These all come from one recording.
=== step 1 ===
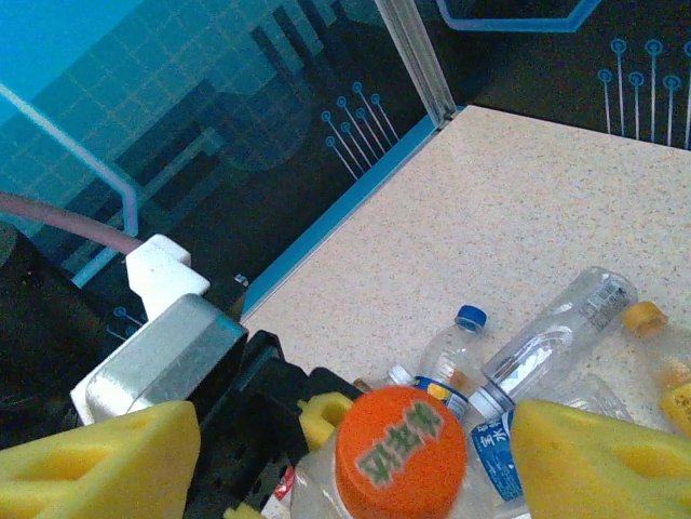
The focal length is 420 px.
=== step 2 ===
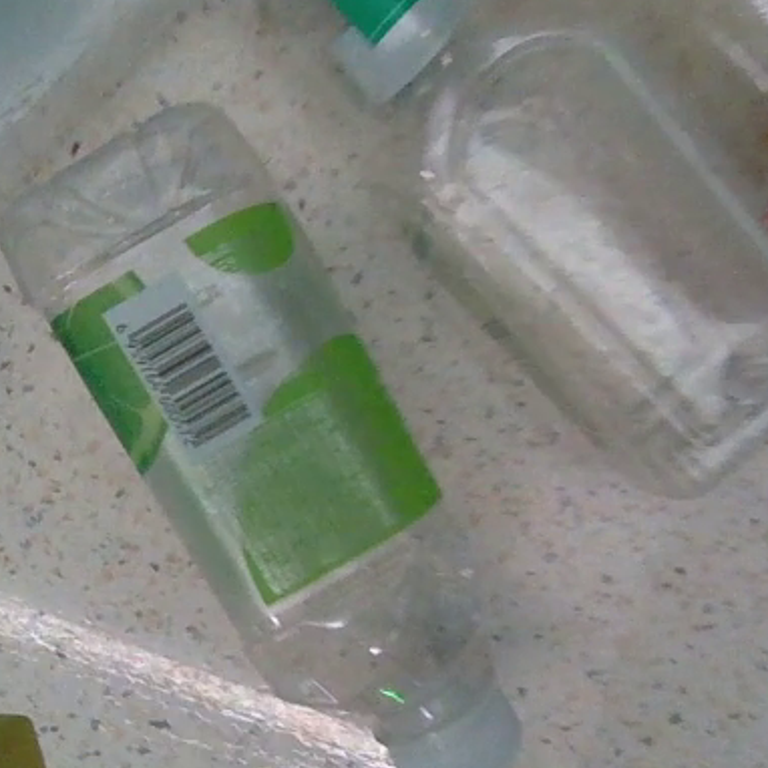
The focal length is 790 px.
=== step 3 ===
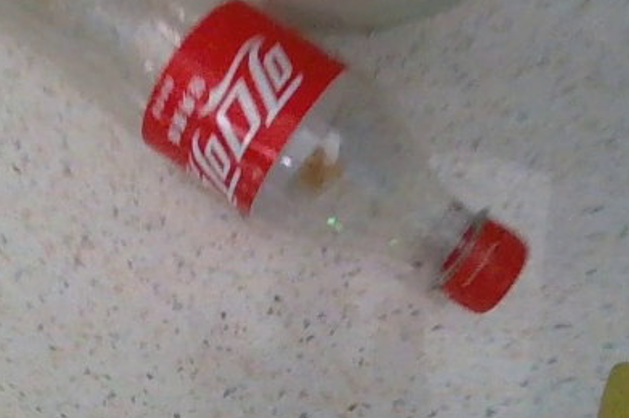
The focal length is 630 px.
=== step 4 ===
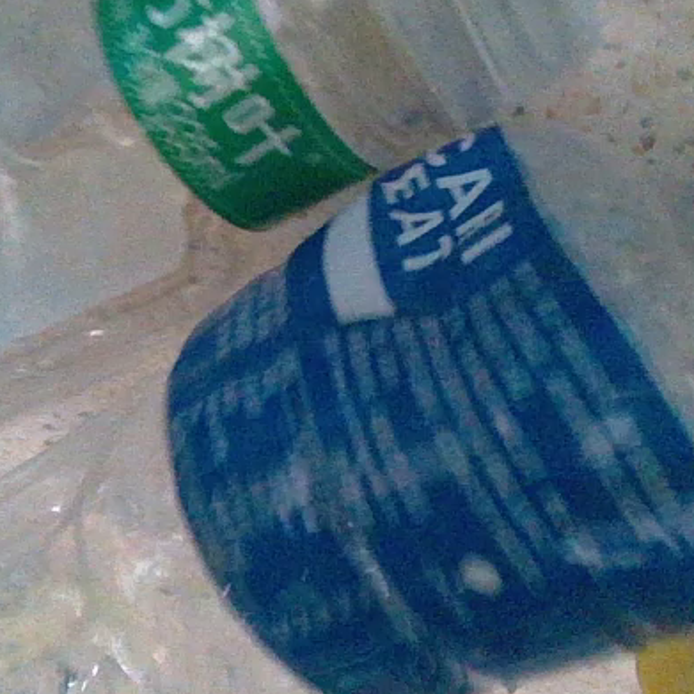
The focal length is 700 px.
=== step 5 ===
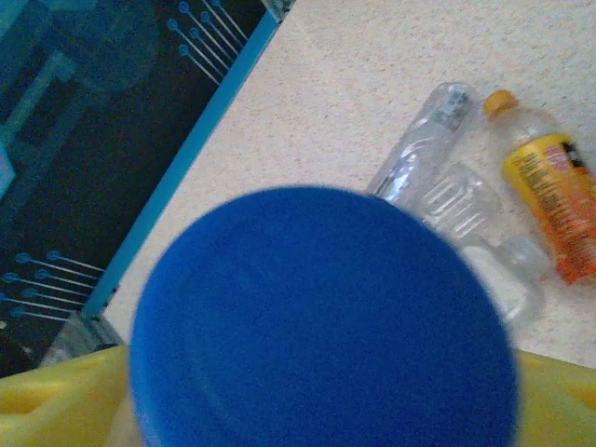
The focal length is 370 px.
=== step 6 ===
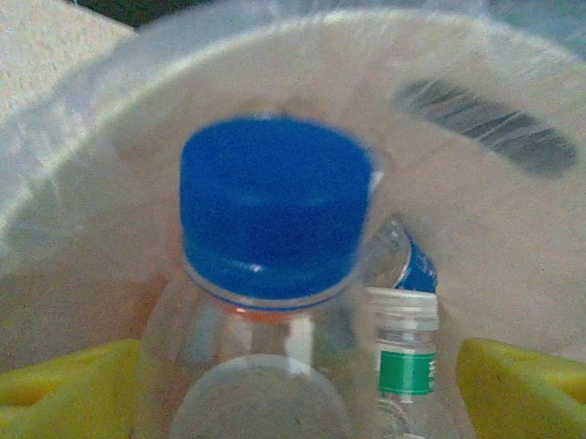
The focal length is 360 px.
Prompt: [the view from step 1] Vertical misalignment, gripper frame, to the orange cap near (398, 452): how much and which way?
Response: Down 0.8 centimetres

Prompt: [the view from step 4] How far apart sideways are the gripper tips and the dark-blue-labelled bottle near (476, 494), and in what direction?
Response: Right 1.6 centimetres

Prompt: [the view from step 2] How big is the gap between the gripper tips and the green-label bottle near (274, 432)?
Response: 8.0 centimetres

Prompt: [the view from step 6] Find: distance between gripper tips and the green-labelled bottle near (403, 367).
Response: 9.7 centimetres

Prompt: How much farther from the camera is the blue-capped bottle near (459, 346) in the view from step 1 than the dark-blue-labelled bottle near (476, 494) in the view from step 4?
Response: 37.5 centimetres

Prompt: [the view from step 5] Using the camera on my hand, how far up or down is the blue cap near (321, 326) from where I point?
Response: Up 3.1 centimetres

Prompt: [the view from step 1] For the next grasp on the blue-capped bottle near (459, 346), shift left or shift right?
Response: Right

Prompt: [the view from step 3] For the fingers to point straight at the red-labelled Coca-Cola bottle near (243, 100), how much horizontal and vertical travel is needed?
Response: Left 1.2 centimetres, up 0.5 centimetres

